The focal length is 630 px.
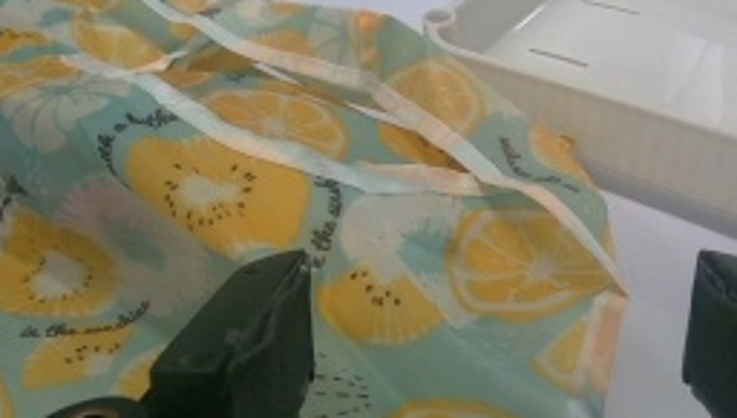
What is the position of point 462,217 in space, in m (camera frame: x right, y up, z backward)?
(0.025, -0.002, -0.162)

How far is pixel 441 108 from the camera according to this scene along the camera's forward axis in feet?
0.674

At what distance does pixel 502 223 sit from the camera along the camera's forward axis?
160mm

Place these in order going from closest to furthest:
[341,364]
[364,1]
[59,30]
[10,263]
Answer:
1. [341,364]
2. [10,263]
3. [59,30]
4. [364,1]

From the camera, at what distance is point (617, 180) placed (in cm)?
25.8

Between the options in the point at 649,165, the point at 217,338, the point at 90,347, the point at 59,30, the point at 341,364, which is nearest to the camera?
the point at 217,338

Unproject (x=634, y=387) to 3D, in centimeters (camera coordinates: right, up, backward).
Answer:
(8.8, -5.9, -19.3)

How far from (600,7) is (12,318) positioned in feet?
1.078

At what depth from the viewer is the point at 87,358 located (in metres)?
0.195

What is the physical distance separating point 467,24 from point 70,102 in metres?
0.197

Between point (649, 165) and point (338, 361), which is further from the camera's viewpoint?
point (649, 165)

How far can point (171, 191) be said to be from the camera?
0.169 meters

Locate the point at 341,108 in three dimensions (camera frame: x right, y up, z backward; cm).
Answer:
(-0.9, 3.5, -22.4)

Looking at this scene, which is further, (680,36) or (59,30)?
(680,36)

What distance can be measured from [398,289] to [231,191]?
5.3 cm

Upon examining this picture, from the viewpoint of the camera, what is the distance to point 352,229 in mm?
154

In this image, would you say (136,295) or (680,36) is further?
(680,36)

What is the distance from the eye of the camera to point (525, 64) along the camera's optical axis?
1.079ft

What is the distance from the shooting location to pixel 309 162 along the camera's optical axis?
0.559 ft

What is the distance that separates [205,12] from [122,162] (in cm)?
13.7

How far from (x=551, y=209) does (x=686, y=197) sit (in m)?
0.119

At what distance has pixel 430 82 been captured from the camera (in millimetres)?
215

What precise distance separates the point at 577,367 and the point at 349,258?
0.181ft
